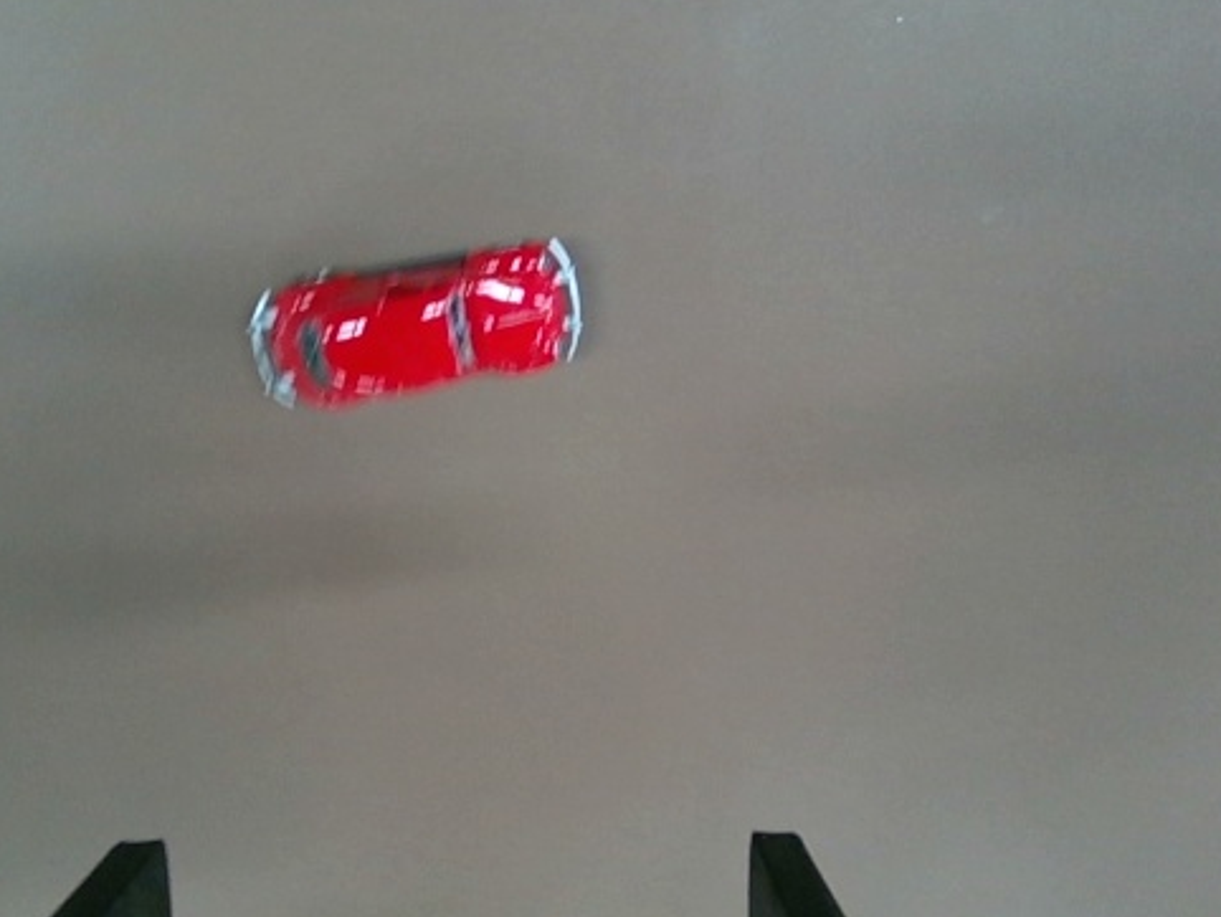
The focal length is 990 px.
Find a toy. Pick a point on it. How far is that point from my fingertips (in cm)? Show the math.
Where the fingertips would meet: at (465, 855), depth ≈ 16.4 cm
Toy: at (414, 328), depth ≈ 34.3 cm
Forward = object depth − fingertip depth = 34.3 − 16.4 = 17.9 cm
Right of the fingertips ≈ -2.9 cm
Down from the fingertips ≈ -11.7 cm
Straight-line distance = √(forward² + right² + down²) = √(17.9² + (-2.9)² + (-11.7)²) = 21.6 cm
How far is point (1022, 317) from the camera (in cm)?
38.2
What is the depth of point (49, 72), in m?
0.33
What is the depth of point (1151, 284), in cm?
37.9
